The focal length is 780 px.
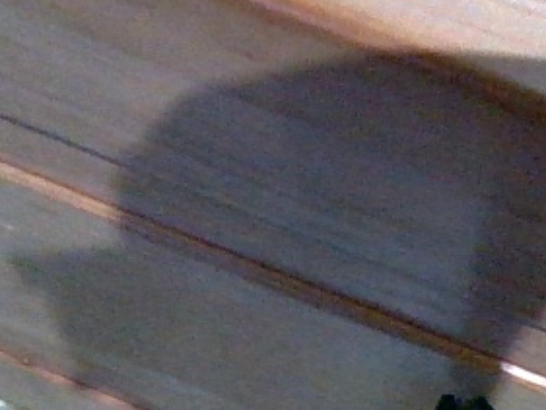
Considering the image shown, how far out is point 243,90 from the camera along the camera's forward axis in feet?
0.24

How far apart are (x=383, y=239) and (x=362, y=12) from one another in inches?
1.05

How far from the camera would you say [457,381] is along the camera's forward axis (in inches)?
3.89

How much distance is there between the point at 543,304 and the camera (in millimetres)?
80

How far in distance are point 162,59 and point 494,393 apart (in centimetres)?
5.9

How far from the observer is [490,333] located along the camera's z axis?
3.47 inches

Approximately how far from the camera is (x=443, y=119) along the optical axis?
0.07 metres

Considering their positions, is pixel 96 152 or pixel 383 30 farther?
pixel 96 152

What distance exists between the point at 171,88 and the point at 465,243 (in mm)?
33

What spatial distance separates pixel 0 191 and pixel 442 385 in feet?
0.21

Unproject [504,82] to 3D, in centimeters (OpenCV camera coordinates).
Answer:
(1.9, -1.0, 6.2)

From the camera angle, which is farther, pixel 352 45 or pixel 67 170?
pixel 67 170

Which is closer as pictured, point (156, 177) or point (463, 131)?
point (463, 131)

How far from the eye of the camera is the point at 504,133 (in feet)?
0.21

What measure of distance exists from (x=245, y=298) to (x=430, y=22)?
0.169 ft

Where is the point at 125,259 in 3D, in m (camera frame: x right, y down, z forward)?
(-0.020, 0.008, 0.111)

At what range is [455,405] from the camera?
0.08 metres

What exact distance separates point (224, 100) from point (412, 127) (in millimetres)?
19

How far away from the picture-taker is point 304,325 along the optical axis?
0.340ft

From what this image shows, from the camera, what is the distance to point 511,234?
74 mm

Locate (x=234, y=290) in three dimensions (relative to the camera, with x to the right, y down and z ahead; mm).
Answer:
(-5, 11, 104)
